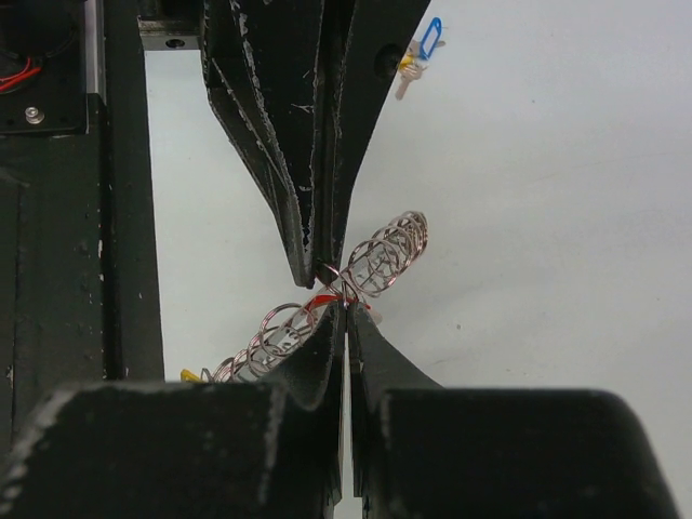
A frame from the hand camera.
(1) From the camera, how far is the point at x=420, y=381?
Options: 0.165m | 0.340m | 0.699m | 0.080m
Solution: 0.080m
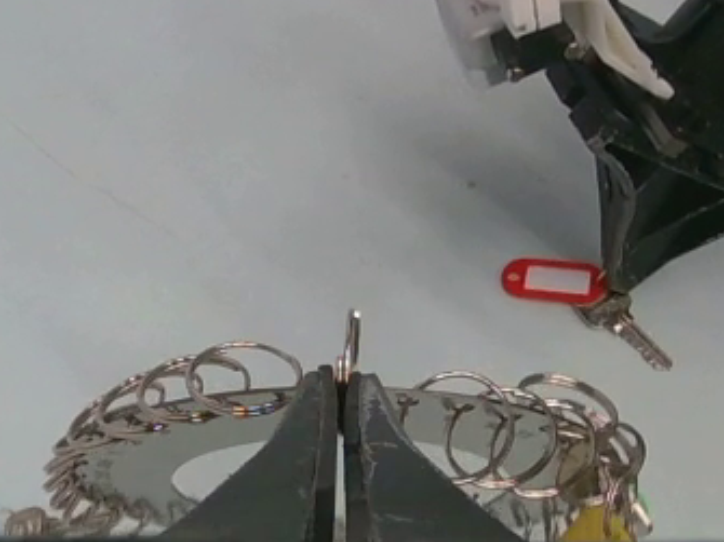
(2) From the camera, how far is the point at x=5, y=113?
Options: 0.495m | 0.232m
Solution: 0.495m
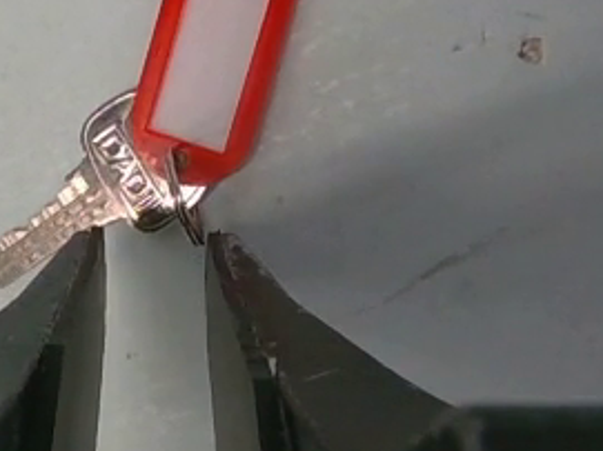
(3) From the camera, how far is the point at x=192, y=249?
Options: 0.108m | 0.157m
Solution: 0.157m
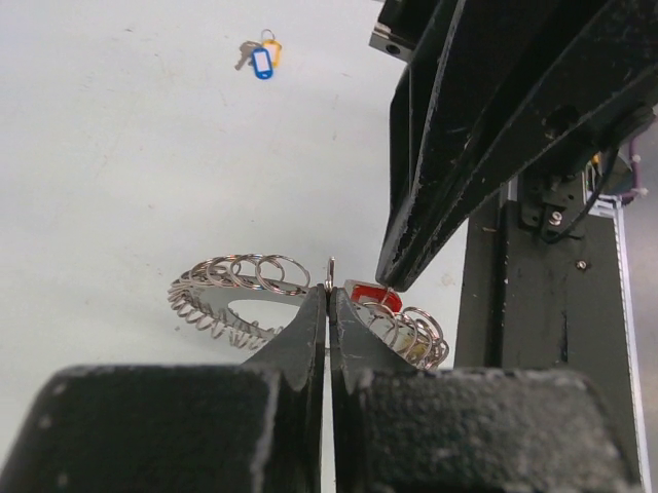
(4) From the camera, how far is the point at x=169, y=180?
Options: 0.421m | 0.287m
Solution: 0.421m
